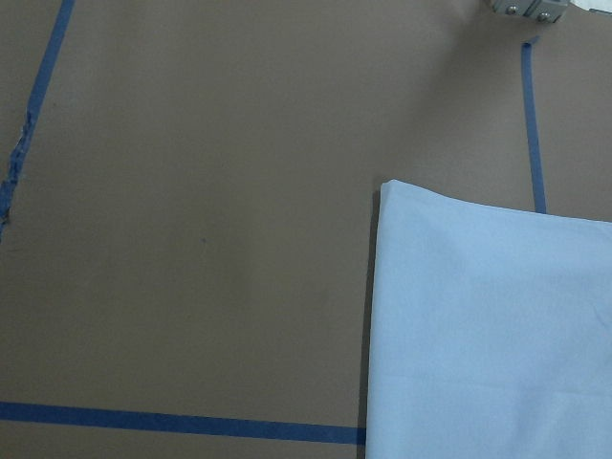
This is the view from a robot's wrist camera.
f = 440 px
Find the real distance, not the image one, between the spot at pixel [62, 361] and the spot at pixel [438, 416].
24.2 cm
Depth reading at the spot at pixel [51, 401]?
26.7 cm
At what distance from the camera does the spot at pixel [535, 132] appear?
38.3 cm
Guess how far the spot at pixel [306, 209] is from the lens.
33.0 cm
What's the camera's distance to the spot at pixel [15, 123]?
31.9 cm
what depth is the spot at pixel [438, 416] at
29.3 cm
